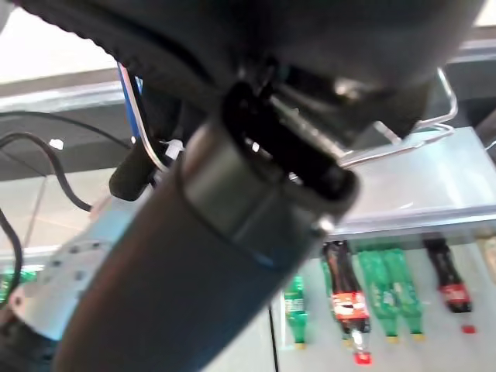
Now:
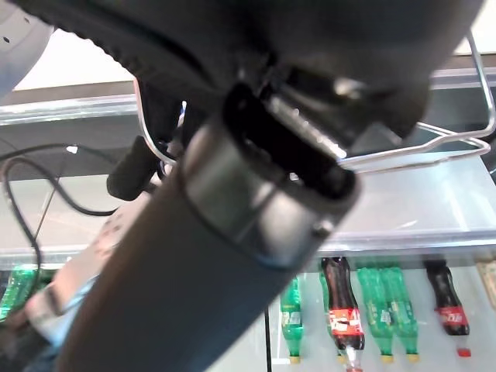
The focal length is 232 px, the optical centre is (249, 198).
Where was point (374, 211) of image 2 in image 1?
[373, 194]
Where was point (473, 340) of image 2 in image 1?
[477, 316]
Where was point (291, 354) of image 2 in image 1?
[297, 341]
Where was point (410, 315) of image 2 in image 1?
[413, 295]
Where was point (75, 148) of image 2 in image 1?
[60, 142]
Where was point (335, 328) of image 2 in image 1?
[340, 312]
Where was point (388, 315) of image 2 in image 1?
[391, 297]
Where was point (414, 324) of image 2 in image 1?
[417, 304]
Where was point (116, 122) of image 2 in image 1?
[101, 114]
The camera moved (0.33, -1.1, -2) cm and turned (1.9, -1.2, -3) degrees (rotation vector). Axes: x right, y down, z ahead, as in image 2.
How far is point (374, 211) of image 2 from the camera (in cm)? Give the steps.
In image 1: (373, 194)
Lens distortion: small
Corrected for the turn = (373, 194) rotated by (-1.9, 1.2, 3) degrees = (379, 208)
Shift in x = 379 − 374 = 5 px, too small to triangulate
Estimated depth ≈ 69.9 cm
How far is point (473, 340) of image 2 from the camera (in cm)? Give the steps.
In image 1: (477, 316)
Lens distortion: too large to triangulate
Estimated depth ≈ 58.5 cm
